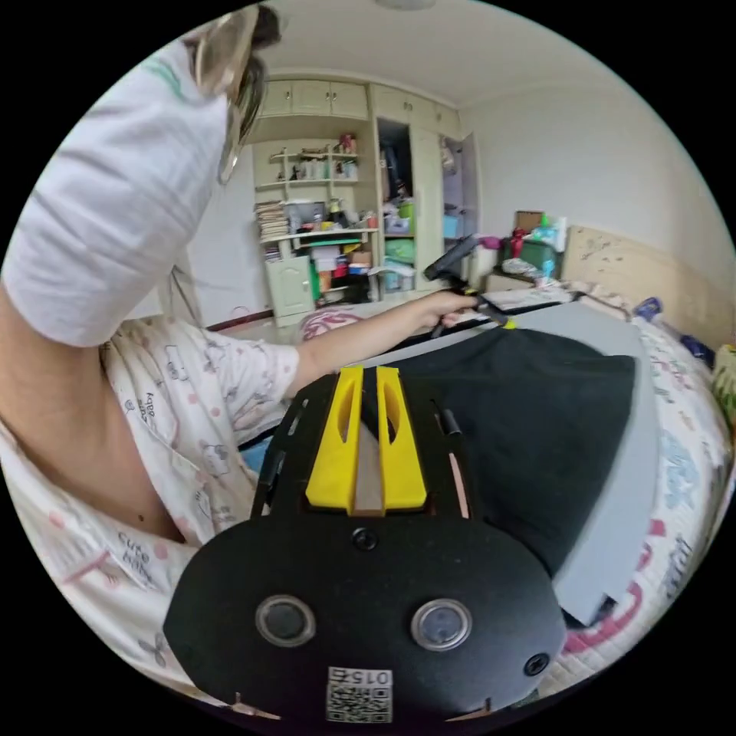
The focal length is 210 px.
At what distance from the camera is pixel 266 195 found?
2632 mm

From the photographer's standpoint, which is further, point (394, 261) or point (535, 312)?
point (394, 261)

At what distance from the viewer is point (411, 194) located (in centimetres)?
290.0

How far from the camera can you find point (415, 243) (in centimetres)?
325.5

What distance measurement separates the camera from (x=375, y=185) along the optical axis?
257.5 centimetres

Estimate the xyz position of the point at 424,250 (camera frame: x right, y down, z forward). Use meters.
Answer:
(1.048, -2.173, 3.327)

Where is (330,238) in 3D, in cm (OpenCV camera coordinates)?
(-53.8, -215.0, 297.8)

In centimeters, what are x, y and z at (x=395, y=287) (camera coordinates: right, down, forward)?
(57.2, -158.4, 368.2)

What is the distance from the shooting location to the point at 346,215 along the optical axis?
302.6 centimetres

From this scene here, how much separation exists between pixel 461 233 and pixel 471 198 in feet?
2.391

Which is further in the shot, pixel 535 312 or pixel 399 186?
pixel 399 186

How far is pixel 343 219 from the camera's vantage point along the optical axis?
2.996m

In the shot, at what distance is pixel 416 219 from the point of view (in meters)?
3.001

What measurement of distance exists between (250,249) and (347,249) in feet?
5.470

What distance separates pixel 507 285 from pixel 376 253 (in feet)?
6.572

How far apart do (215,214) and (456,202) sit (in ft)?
14.318

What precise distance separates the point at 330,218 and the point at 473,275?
2.505 metres

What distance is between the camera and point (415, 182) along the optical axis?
8.730 feet

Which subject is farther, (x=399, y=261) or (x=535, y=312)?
(x=399, y=261)

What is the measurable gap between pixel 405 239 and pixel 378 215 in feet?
2.228

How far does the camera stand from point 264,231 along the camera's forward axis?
238.1cm
